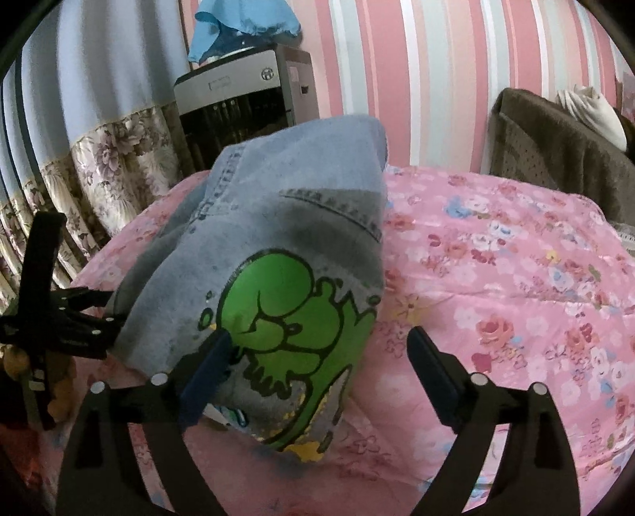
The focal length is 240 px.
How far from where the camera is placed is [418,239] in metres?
0.248

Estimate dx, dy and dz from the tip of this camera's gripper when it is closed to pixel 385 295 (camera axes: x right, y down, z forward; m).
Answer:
(0.055, -0.007, 0.070)

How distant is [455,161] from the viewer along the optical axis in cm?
75.6

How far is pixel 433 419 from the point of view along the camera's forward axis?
0.377 feet

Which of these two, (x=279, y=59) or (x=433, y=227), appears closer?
(x=433, y=227)

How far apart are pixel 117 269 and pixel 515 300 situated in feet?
1.651

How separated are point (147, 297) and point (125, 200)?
586 mm

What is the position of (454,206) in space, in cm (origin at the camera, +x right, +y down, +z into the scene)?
(18.7, -7.5, 29.3)

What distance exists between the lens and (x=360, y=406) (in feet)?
0.433

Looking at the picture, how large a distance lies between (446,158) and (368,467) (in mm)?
944

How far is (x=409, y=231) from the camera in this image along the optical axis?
26.1 centimetres

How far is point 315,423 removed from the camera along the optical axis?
97 millimetres

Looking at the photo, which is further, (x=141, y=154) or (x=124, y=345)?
(x=141, y=154)

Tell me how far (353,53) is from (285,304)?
873 mm

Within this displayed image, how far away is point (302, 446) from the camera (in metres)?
0.091

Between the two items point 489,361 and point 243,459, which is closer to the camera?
point 243,459

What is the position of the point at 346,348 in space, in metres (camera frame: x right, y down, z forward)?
(0.014, 0.044, 0.115)

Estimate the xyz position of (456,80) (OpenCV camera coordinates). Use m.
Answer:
(0.465, -0.605, 0.551)

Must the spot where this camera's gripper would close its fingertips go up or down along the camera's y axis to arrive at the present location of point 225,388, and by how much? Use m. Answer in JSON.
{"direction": "down", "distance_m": 0.026}

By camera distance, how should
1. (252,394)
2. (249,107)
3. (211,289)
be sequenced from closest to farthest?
(252,394) < (211,289) < (249,107)

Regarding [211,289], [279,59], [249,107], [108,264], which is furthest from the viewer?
[249,107]

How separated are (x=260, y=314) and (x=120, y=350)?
0.429ft

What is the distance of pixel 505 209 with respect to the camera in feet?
0.901

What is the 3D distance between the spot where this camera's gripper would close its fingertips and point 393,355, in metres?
0.066

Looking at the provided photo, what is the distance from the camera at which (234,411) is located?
9.8cm

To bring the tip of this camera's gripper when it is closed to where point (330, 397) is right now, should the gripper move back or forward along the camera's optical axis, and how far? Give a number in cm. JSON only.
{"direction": "back", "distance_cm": 2.6}

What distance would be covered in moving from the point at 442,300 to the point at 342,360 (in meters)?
0.118
